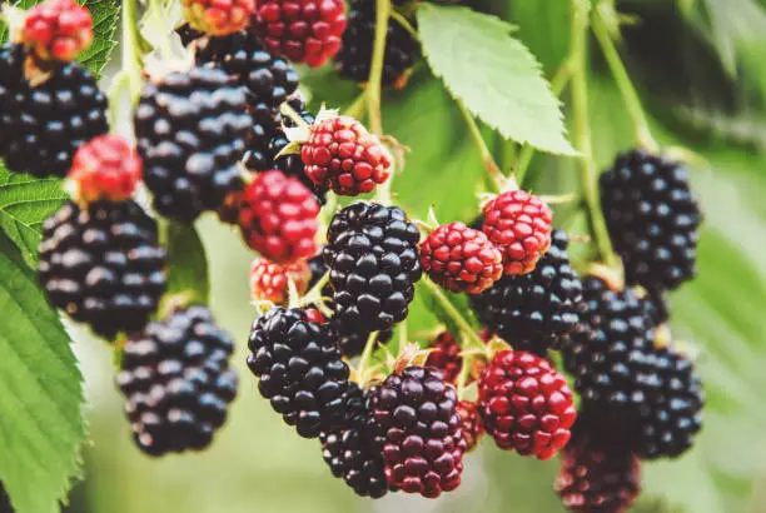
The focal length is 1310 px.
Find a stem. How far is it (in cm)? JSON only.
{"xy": [482, 148], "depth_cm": 26.8}
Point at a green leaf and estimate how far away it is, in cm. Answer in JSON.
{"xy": [187, 263], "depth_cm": 20.6}
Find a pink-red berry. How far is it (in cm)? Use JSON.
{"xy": [526, 404], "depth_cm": 25.3}
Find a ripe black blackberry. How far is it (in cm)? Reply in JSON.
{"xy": [192, 140], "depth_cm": 19.3}
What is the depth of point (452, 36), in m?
0.27
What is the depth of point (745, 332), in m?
0.39
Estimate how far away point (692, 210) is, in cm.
30.5
